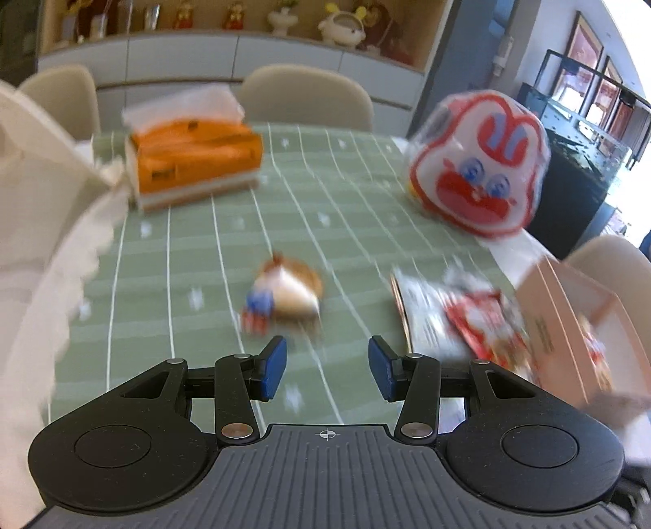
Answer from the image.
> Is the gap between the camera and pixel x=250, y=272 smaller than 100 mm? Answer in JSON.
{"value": false}
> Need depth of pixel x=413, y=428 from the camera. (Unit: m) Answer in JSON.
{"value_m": 0.061}
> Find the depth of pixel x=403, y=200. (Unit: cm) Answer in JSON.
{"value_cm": 43.7}
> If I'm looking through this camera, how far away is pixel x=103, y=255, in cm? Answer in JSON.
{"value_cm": 23.1}
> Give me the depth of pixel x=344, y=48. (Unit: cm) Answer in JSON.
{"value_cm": 101.6}
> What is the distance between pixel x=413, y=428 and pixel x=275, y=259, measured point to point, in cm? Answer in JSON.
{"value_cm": 20.7}
